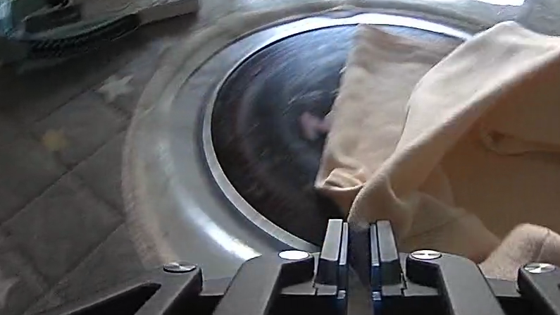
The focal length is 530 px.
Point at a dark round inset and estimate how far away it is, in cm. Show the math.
Location: (278, 102)
Opposite edges: (210, 119), (325, 133)
Span in pixels = sqrt((325 - 210)^2 + (133 - 119)^2) = 116 px
Real span ≈ 7.2 cm
Distance from the camera = focal length * real span / span in pixels = 530 * 7.2 / 116 = 32.9 cm
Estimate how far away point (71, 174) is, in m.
0.262
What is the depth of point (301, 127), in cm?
31.6
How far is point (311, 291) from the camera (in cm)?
10.2
